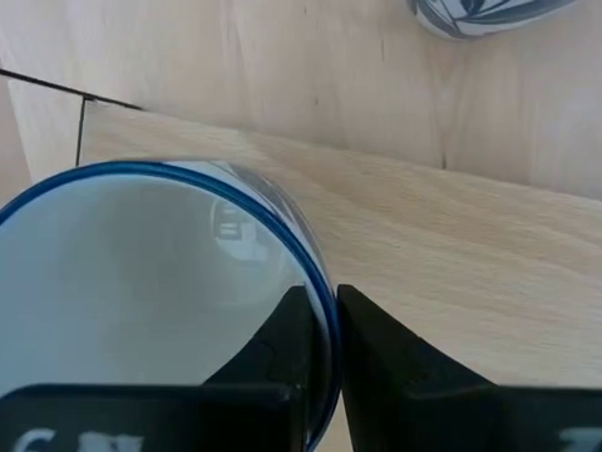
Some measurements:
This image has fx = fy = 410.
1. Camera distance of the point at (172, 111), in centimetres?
22.9 centimetres
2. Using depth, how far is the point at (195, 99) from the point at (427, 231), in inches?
5.7 inches
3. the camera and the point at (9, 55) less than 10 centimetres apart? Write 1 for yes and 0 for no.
0
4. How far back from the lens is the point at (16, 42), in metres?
0.229 metres
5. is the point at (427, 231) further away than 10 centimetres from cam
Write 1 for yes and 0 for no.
1
